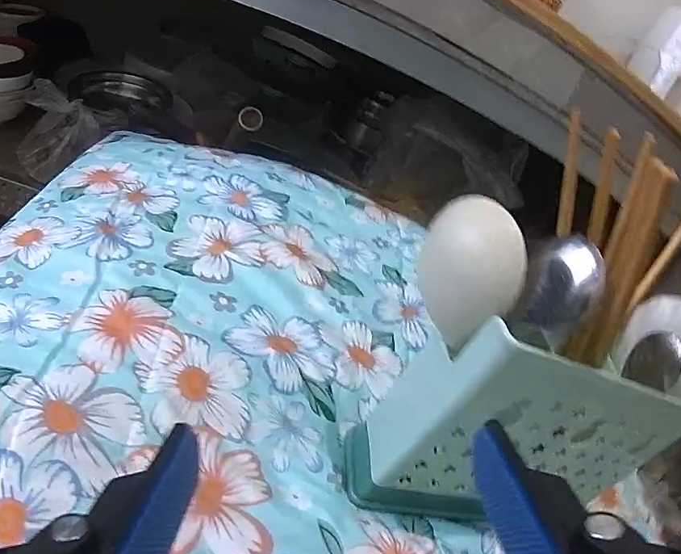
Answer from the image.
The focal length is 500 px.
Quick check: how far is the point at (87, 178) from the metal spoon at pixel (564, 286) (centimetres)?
37.5 centimetres
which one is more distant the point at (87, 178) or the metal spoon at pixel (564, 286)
the point at (87, 178)
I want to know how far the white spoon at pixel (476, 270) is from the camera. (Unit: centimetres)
20.0 centimetres
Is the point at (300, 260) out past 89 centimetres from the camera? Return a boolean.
false
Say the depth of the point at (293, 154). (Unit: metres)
0.685 metres
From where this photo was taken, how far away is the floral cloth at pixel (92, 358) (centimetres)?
22.4 centimetres
